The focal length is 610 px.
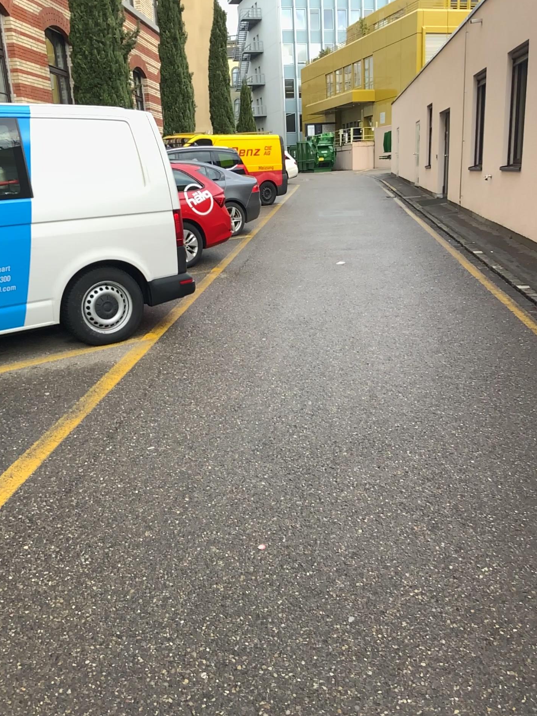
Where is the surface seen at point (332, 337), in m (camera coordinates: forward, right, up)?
(4.86, 0.51, 0.16)

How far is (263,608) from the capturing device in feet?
6.96

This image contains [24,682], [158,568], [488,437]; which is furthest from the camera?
[488,437]

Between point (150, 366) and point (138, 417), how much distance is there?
876mm

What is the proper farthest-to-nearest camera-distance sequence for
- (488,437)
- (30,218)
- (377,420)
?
1. (30,218)
2. (377,420)
3. (488,437)

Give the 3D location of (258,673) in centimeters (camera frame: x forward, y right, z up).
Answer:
(186, -3, -96)

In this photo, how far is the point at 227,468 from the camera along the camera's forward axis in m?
3.04

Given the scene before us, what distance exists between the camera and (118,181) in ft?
16.2

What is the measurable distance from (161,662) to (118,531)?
0.75 meters

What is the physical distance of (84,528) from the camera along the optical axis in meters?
2.58

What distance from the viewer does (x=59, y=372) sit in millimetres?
4435

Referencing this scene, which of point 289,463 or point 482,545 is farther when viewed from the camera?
point 289,463

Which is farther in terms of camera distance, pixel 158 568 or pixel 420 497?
pixel 420 497

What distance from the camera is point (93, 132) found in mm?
4754

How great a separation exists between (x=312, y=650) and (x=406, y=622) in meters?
0.34

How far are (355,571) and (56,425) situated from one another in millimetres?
2068

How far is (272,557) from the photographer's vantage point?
7.85ft

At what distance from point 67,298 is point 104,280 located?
316 millimetres

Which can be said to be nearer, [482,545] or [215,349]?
[482,545]

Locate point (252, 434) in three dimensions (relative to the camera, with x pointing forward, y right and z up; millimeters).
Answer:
(3389, -89, -427)

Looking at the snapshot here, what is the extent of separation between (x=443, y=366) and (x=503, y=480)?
5.05 feet

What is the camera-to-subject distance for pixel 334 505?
2.72m

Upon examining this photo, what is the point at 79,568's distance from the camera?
234 cm
